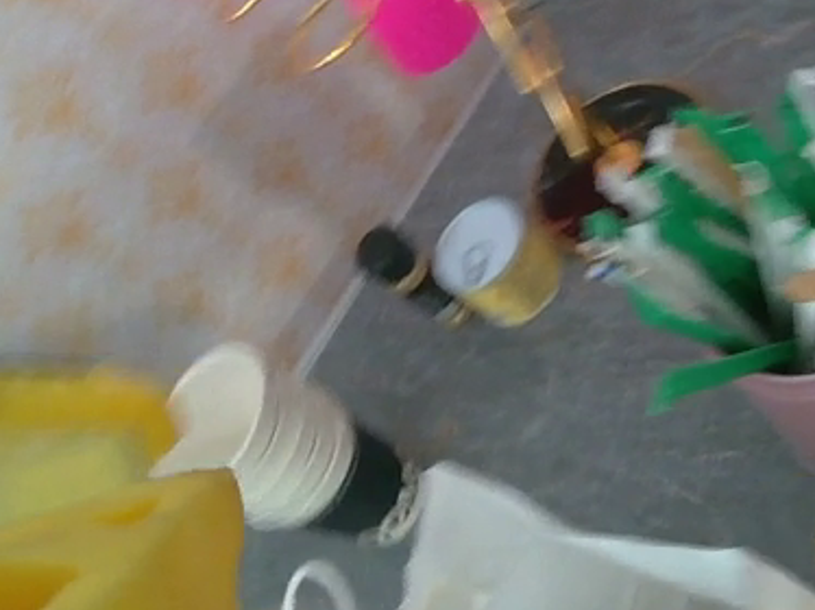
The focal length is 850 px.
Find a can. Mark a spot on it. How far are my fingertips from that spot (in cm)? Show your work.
Where the fingertips would meet: pixel (535, 511), depth: about 9.3 cm
Can: pixel (495, 258), depth: about 60.9 cm
Forward = object depth - fingertip depth = 60.9 - 9.3 = 51.6 cm
Right of the fingertips: about -2.6 cm
Down from the fingertips: about 1.3 cm
Distance = sqrt(forward^2 + right^2 + down^2) = sqrt(51.6^2 + (-2.6)^2 + 1.3^2) = 51.7 cm
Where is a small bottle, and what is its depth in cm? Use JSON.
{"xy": [388, 258], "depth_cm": 60.5}
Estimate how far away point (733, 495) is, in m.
0.493
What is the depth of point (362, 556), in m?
0.604
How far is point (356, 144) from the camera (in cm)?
82.4
